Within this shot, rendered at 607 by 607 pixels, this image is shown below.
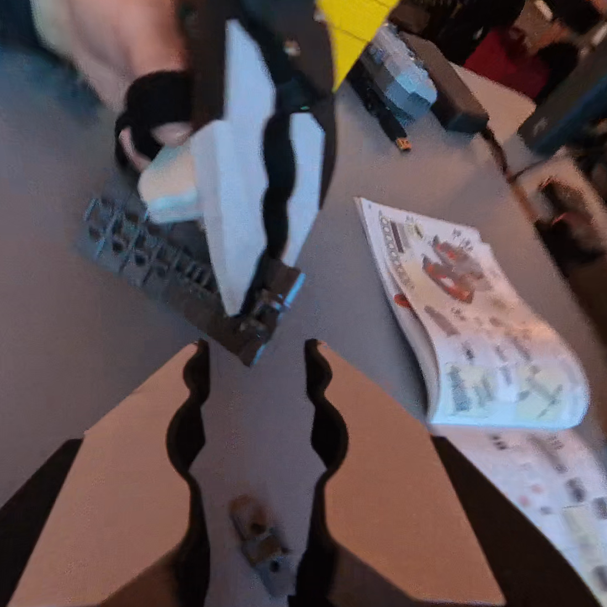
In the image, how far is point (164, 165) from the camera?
19.1 centimetres

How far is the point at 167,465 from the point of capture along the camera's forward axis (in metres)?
0.080

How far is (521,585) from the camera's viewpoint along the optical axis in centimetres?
6.2

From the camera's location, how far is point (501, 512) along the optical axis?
7.5 cm

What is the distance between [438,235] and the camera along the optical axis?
15.13 inches

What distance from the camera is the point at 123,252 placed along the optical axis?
21.2 centimetres

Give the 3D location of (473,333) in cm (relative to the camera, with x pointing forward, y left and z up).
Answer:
(29.4, -10.6, -2.3)

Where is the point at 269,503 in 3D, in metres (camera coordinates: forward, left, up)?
(0.183, 0.015, -0.089)

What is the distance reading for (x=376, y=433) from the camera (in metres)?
0.093

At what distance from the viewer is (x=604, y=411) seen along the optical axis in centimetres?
34.7

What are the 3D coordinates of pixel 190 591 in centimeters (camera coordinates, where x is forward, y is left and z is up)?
(6.7, 1.9, -4.9)

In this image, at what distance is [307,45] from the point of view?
0.216m
